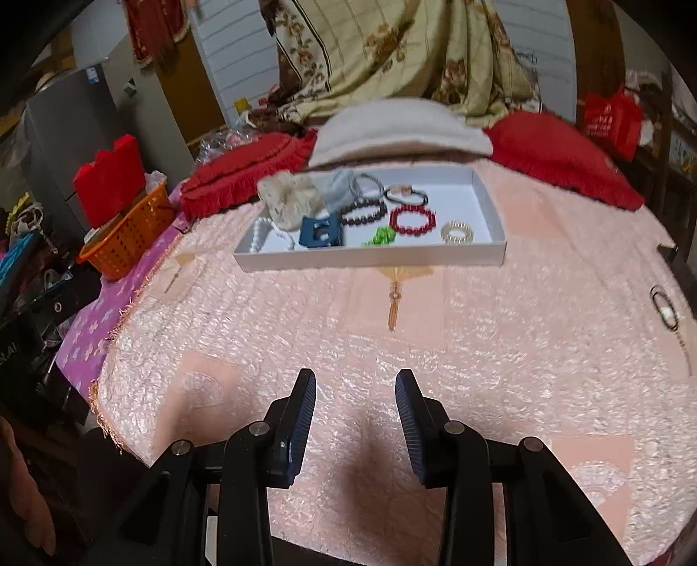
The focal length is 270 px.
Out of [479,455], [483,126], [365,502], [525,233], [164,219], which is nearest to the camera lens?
[479,455]

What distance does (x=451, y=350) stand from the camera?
0.217 meters

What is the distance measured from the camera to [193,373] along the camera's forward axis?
10.14 inches

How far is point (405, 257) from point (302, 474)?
0.760ft

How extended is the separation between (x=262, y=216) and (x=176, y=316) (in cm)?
20.3

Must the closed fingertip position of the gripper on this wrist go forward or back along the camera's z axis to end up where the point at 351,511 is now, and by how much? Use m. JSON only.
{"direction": "forward", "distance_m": 0.022}

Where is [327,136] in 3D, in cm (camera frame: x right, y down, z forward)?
(-4.9, -36.8, 48.8)

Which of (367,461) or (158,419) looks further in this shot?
(158,419)

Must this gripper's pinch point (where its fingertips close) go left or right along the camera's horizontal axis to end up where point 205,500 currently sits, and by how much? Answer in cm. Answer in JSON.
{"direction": "left", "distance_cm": 4.4}

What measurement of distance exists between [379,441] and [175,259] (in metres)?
0.492

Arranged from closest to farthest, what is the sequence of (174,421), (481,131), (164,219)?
1. (174,421)
2. (481,131)
3. (164,219)

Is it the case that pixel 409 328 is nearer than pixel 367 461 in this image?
No

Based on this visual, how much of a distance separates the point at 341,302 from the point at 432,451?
0.215 m

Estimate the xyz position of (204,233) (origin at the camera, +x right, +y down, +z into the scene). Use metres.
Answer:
(-0.296, -0.155, 0.474)

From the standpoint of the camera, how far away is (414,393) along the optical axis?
102 mm

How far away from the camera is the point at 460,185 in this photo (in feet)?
1.259

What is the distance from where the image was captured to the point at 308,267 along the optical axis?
0.323 meters

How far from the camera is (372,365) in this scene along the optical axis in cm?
22.5

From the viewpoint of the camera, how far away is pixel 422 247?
267 mm

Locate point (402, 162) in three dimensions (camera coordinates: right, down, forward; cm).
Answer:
(10.5, -30.0, 48.4)

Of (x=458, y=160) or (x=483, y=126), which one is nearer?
(x=458, y=160)

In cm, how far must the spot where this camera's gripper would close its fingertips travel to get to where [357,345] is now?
11.2

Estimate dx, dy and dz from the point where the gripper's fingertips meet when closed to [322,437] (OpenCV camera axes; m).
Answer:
(-0.023, 0.064, 0.063)

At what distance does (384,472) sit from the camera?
0.166 meters

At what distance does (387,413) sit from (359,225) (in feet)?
0.830

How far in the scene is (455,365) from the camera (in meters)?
0.208

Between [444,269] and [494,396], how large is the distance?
0.482 feet
